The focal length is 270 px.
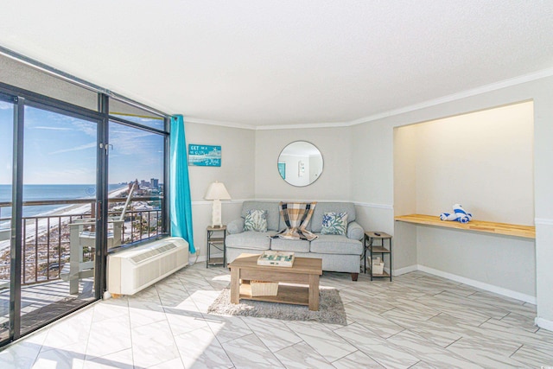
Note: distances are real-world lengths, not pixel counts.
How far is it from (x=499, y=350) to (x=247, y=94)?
3.42m

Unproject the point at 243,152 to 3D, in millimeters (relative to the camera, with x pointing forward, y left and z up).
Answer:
(5008, 613, 589)

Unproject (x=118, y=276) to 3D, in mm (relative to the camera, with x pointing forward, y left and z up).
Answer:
(3053, 1771, -1038)

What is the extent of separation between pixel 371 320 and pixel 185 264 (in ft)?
8.86

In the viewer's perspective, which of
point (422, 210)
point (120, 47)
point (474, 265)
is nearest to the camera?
point (120, 47)

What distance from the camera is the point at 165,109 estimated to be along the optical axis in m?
3.97

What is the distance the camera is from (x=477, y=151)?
3.57 meters

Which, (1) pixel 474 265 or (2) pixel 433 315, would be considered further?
(1) pixel 474 265

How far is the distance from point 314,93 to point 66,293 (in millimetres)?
3507

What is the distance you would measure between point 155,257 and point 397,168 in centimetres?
356

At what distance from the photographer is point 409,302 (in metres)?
3.04

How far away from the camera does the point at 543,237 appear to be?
8.38 feet

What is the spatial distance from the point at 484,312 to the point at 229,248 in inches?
125

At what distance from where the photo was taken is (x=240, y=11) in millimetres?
1706

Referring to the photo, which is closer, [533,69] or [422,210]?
[533,69]

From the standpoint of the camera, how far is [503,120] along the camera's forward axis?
333 cm

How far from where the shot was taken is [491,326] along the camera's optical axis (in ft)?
8.34

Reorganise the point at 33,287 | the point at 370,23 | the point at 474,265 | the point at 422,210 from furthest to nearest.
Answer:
1. the point at 422,210
2. the point at 474,265
3. the point at 33,287
4. the point at 370,23

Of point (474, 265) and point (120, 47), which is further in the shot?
point (474, 265)

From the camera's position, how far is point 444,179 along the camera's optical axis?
392 cm

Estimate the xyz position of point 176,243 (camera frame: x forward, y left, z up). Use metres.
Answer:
(3.95, 1.45, -0.85)

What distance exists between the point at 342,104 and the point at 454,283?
9.36 ft

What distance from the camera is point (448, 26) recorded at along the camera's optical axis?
1.86 metres
